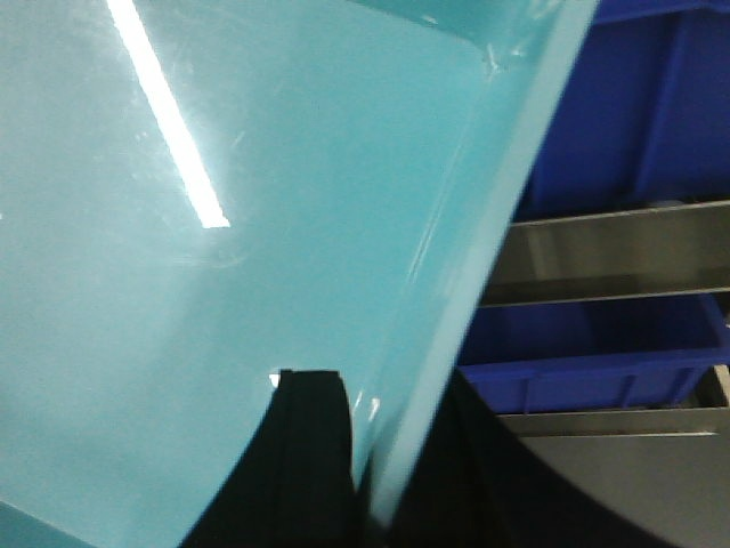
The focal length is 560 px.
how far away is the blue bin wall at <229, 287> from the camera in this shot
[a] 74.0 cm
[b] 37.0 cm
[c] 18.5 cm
c
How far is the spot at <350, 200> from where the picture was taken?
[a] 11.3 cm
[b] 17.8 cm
b
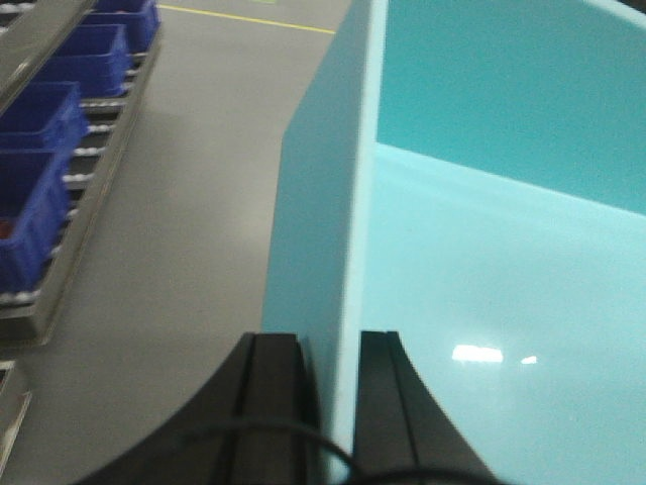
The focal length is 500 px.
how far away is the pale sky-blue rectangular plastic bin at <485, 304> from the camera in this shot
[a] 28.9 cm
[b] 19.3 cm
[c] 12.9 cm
b
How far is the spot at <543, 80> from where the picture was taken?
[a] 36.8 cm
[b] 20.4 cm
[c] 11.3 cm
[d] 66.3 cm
b
